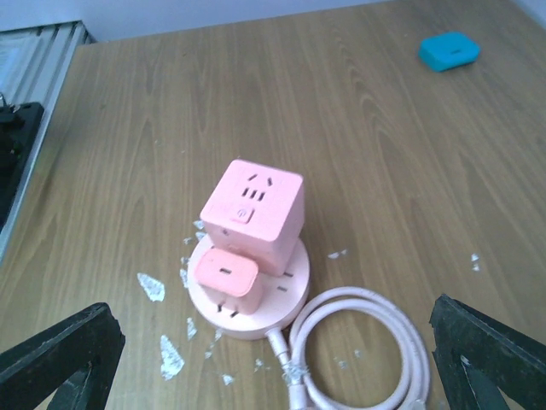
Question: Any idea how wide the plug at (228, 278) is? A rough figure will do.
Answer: 5 centimetres

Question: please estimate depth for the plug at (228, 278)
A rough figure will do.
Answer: 22 centimetres

